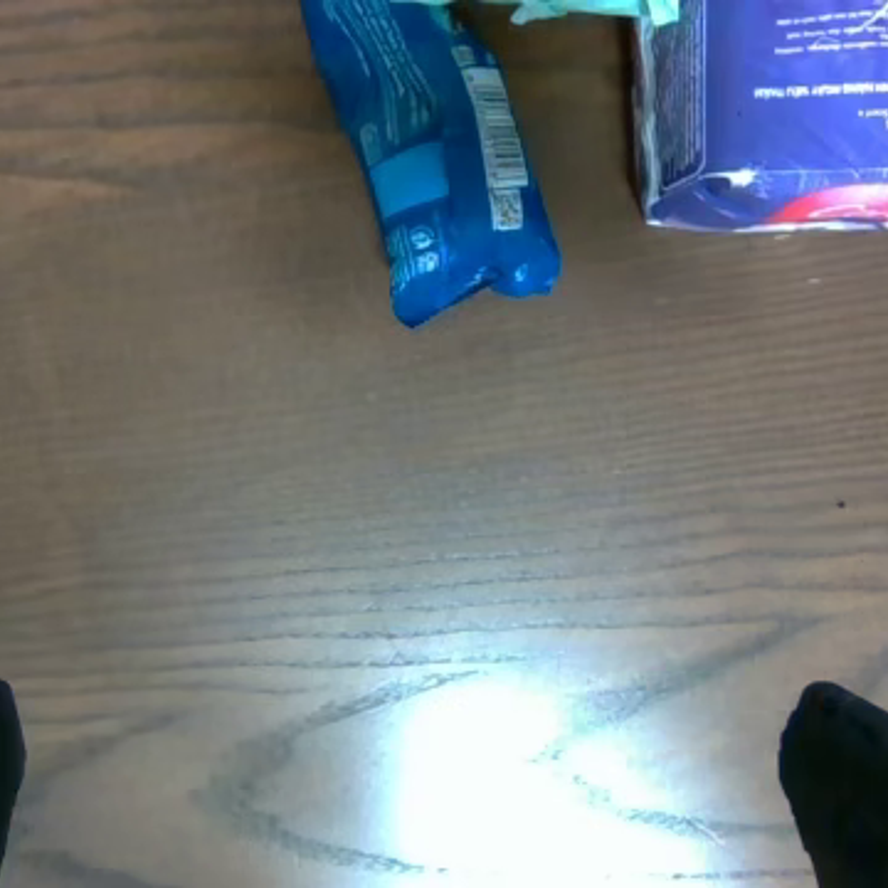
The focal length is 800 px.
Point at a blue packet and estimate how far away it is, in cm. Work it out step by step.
Location: (415, 77)
Edge pixels: (364, 165), (513, 118)
Size in the image = sqrt((513 - 364)**2 + (165 - 118)**2) = 156 px
True size ~ 4.5 cm
Depth = focal length * true size / size in the image = 800 * 4.5 / 156 = 23.1 cm
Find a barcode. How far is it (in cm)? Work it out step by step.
Location: (484, 87)
Edge pixels: (483, 68), (510, 186)
Size in the image = sqrt((510 - 483)**2 + (186 - 68)**2) = 121 px
True size ~ 3.5 cm
Depth = focal length * true size / size in the image = 800 * 3.5 / 121 = 23.1 cm
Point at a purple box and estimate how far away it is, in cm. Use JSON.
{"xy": [842, 112], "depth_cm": 20.7}
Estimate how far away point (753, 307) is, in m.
0.27
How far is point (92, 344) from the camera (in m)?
0.28
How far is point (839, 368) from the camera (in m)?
0.27
